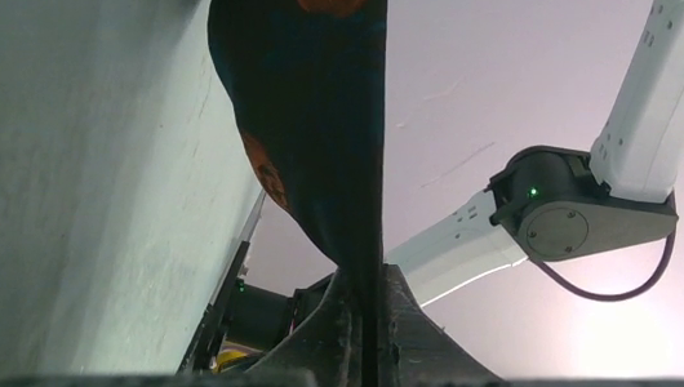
How much is the distance from the spot at column 578, row 231 to the spot at column 329, row 174 in cm?
=> 37.0
How far off is the spot at column 674, row 141 from whoever took this picture in cm?
=> 39.9
Let me know the depth of the spot at column 616, row 311. Answer in cm.
=> 90.9
From the camera's point of view, is the spot at column 578, row 231 more than 90 centimetres away?
=> no
From this vantage point, how far off is the spot at column 329, row 174 in cm?
=> 11.9
For my depth test, please say which of the spot at column 534, row 194 and the spot at column 332, row 152 is the farther object.
=> spot at column 534, row 194
Tell me the distance between the camera and the spot at column 505, row 302. Answer in cm.
=> 91.2
